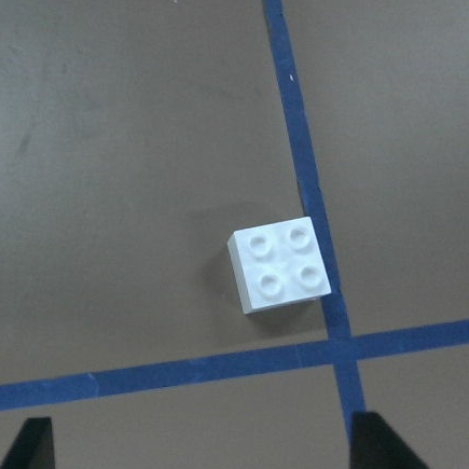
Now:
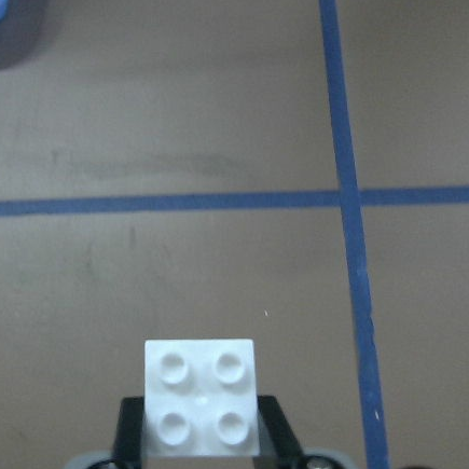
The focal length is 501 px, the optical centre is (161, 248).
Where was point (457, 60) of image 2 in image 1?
out of view
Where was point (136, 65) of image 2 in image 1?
out of view
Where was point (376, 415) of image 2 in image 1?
[291, 80]
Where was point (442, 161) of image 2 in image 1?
out of view
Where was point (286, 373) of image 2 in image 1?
[201, 54]
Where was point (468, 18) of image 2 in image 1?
out of view
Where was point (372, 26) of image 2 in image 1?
out of view
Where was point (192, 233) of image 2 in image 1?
out of view
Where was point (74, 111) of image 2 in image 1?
out of view
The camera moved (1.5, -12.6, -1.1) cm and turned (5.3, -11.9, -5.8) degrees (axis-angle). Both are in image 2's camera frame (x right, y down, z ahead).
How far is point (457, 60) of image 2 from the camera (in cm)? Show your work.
Match in image 1: out of view, so can't triangulate
Estimated depth ≈ 28.7 cm
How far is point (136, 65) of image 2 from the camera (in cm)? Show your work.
Match in image 1: out of view, so can't triangulate
Estimated depth ≈ 31.9 cm
